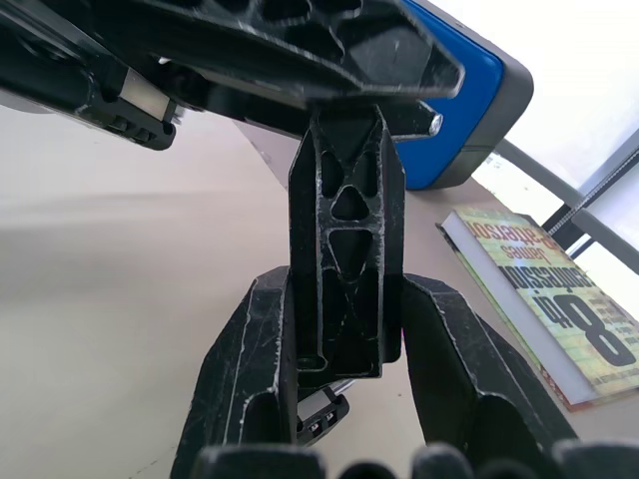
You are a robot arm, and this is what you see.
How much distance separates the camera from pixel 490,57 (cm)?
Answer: Around 44.2 centimeters
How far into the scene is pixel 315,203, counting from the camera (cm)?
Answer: Around 8.6 centimeters
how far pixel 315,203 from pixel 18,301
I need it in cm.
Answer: Around 23.6 centimeters
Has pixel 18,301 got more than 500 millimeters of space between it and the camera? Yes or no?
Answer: No
